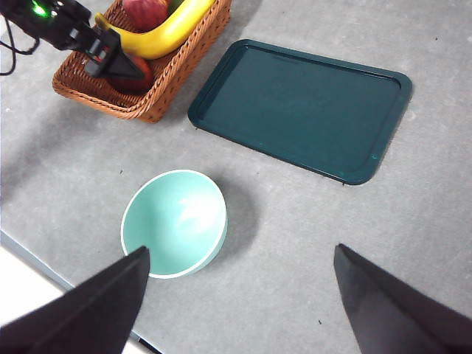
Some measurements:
Q: Is the plum closer to the image's right edge than to its left edge?
A: no
Q: After a horizontal flip (left swapped with right), which half of the image would the plum be in, right or left?
A: right
